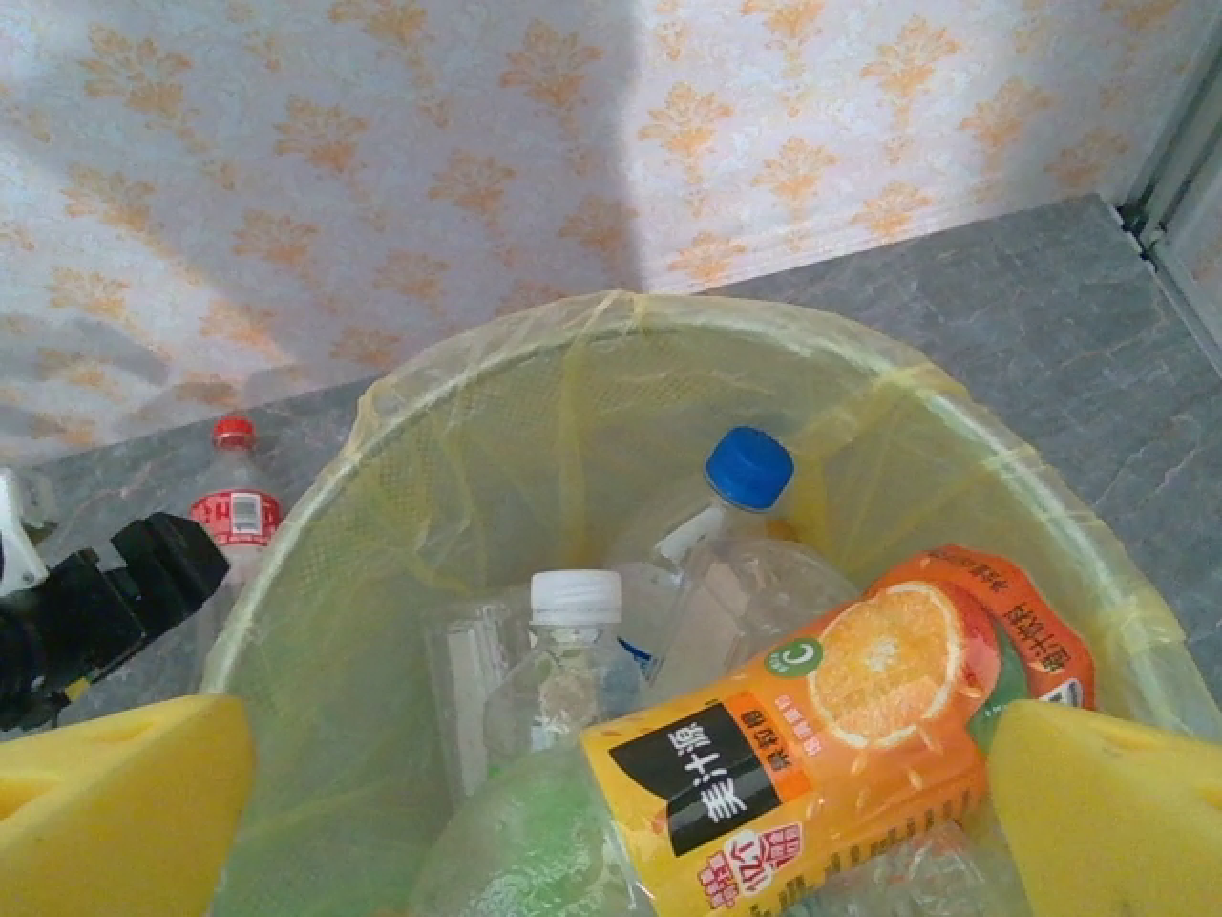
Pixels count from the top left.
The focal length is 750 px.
- Give me a length estimate for the white cap. Reply in plain English.
- End to end, the white cap spans about 1.2 inches.
- How far away from the viewer does the orange-label bottle sit? Reply in plain English.
- The camera is separated from the orange-label bottle by 6.7 inches.
- open gripper how much for the white cap? Reply in plain English.
- The breadth of the white cap is about 0.7 inches.
